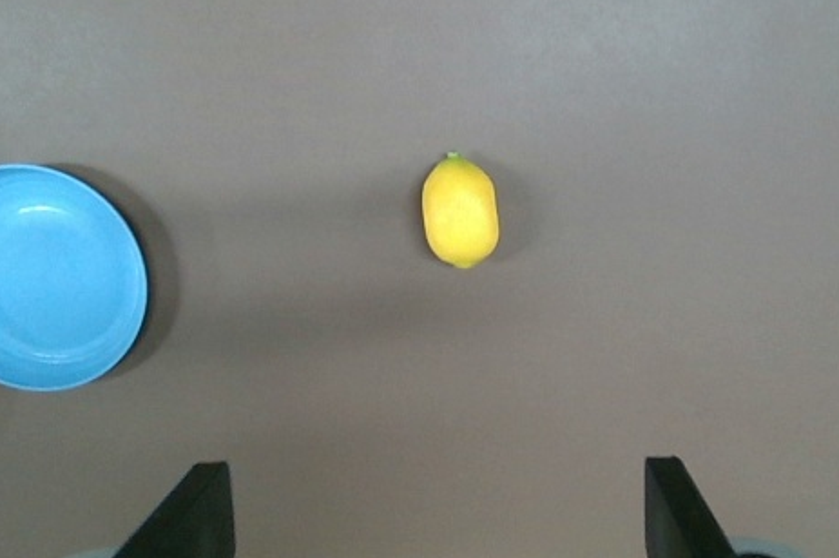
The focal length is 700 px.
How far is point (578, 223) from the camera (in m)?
0.60
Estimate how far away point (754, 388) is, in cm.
61.8
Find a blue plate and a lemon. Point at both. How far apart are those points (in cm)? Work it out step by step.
Blue plate: pixel (29, 265), depth ≈ 60.1 cm
Lemon: pixel (459, 205), depth ≈ 53.6 cm
Gap across the image ≈ 37.7 cm
Depth gap = 60.1 − 53.6 = 6.5 cm
Total distance = √(gap across the image² + depth gap²) = √(37.7² + 6.5²) = 38.3 cm
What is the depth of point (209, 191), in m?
0.60
